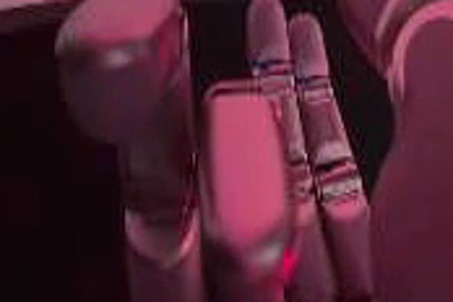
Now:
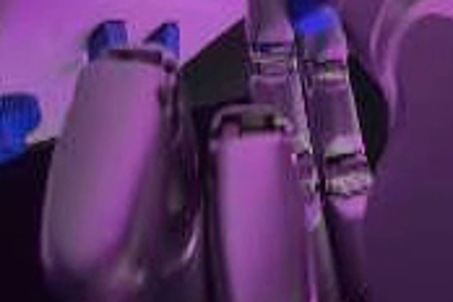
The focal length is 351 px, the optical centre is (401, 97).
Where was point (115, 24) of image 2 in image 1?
out of view
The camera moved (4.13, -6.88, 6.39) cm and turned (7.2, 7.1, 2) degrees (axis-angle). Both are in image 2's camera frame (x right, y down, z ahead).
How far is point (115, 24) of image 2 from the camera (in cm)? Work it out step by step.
Match in image 1: out of view, so can't triangulate
Depth by eye ≈ 13.6 cm
